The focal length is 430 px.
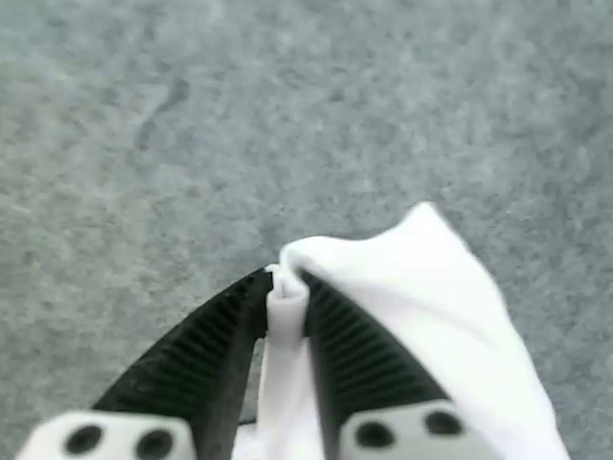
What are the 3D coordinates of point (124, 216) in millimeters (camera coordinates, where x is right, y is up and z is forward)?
(-45, 2, 111)

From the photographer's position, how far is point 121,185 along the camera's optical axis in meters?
0.108

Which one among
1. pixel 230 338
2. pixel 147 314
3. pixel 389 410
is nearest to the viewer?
pixel 389 410

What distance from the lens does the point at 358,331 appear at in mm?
102

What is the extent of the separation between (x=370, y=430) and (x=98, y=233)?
82 mm

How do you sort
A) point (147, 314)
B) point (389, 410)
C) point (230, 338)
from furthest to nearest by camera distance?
point (147, 314)
point (230, 338)
point (389, 410)

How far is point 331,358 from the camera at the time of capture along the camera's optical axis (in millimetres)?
97

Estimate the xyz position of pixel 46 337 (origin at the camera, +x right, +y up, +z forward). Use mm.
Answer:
(-73, -33, 126)

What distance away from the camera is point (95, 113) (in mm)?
102

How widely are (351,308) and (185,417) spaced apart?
0.047 meters

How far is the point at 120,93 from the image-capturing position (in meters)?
0.100

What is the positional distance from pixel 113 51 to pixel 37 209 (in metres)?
0.045

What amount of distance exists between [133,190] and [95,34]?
3.6cm

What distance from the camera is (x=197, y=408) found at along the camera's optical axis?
84 millimetres

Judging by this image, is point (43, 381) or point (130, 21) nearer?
point (130, 21)

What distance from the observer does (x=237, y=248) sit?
11.4cm

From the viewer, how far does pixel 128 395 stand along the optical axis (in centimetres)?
8.6

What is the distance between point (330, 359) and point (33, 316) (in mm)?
87

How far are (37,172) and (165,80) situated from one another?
0.131ft

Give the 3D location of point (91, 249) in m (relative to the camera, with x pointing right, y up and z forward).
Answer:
(-0.055, -0.007, 0.115)

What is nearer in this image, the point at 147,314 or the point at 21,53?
the point at 21,53

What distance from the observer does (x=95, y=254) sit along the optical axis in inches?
4.55

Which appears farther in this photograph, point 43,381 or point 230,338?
point 43,381
